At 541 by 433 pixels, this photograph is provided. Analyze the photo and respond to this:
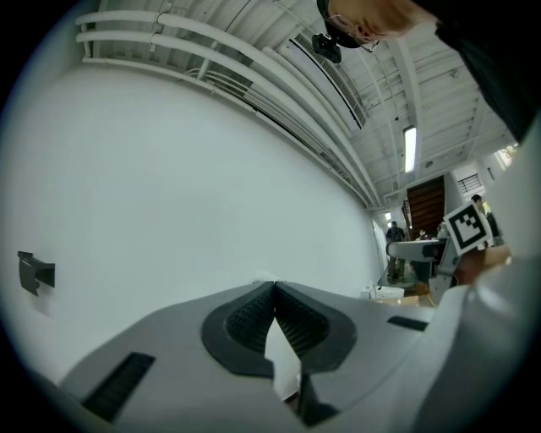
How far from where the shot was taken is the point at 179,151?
59.9 cm

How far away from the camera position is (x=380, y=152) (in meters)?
1.82

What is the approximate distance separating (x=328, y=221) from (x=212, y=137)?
144.2cm

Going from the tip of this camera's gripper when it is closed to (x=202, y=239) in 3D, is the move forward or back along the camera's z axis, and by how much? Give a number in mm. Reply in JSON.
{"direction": "forward", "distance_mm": 450}

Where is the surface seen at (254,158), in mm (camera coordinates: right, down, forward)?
(-132, -466, 969)

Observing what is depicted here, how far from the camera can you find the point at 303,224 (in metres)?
1.11

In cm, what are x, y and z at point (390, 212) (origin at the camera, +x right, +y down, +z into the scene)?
(467.5, -14.8, 395.6)

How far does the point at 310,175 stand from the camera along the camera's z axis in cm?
152.5

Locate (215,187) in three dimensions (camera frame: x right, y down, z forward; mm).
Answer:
(-317, -167, 689)

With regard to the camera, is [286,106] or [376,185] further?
[376,185]

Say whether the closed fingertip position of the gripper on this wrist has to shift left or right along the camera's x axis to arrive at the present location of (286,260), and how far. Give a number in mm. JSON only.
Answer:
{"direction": "right", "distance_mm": 95}

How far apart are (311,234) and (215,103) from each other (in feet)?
4.93

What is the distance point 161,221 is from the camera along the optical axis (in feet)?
1.53

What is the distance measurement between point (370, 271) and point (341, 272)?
73.60 inches

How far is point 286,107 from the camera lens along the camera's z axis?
1.08 meters

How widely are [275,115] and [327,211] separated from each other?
50.33 inches

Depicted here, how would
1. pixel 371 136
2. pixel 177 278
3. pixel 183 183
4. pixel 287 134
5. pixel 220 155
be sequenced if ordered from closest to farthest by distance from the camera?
pixel 177 278 → pixel 183 183 → pixel 220 155 → pixel 287 134 → pixel 371 136

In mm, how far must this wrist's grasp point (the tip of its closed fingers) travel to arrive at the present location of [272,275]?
704

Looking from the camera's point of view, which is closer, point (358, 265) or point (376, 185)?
point (358, 265)

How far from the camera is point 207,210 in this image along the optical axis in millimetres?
621

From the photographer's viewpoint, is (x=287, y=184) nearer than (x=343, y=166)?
Yes

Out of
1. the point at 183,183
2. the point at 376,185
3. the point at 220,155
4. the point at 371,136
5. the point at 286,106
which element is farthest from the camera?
the point at 376,185

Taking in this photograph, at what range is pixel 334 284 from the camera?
3.849ft

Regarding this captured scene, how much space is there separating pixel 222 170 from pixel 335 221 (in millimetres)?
1489

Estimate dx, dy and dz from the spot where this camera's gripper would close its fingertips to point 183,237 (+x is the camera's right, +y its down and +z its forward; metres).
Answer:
(-0.404, 0.041, 0.400)

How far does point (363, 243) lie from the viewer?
241.2 cm

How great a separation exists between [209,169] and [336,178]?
2.31m
